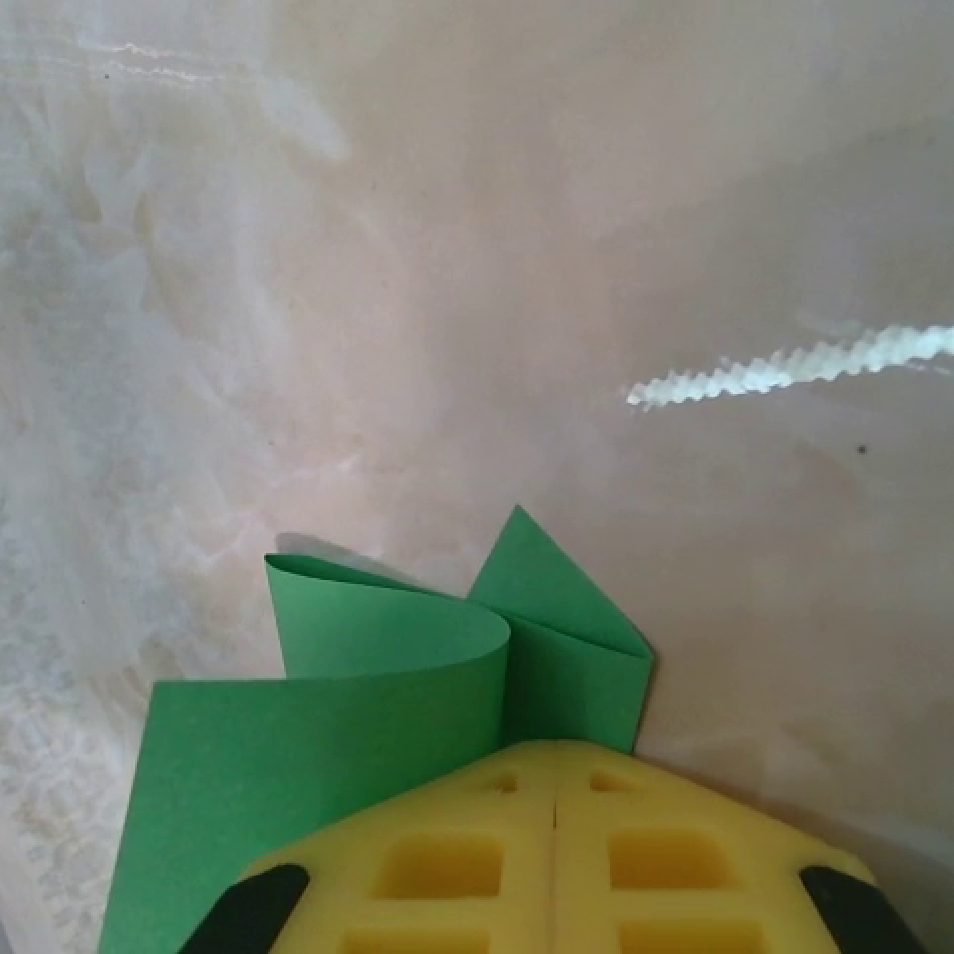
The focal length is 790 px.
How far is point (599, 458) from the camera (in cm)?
7.7
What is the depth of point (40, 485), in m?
0.196
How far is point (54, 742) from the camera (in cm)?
27.1
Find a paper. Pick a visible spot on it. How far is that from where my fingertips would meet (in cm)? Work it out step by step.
Where the fingertips would meet: at (560, 780), depth: about 9.3 cm
Paper: at (410, 680), depth: about 8.0 cm
Ahead = object depth - fingertip depth = 8.0 - 9.3 = -1.3 cm
Right of the fingertips: about -1.5 cm
Down from the fingertips: about -1.5 cm
Total distance = sqrt(ahead^2 + right^2 + down^2) = sqrt((-1.3)^2 + (-1.5)^2 + (-1.5)^2) = 2.5 cm
